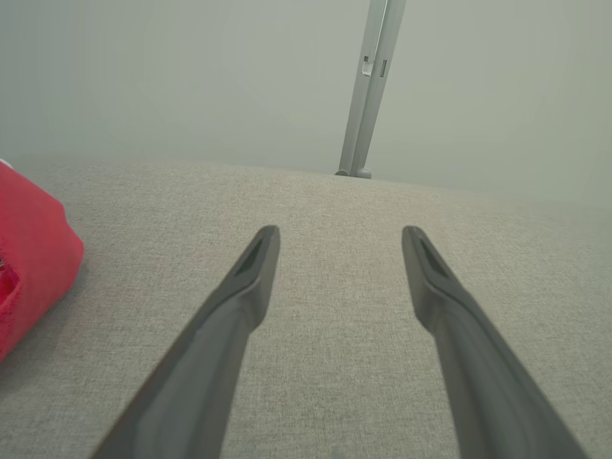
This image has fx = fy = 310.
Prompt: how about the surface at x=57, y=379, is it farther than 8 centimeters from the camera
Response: yes

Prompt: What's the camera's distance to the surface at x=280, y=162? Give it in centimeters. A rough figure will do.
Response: 77

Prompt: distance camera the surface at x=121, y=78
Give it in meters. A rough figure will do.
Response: 0.64

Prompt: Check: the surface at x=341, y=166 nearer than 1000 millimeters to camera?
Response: yes

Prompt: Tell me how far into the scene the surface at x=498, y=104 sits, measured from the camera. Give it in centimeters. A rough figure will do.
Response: 72

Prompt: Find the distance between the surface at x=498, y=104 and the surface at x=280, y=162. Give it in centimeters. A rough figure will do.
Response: 56

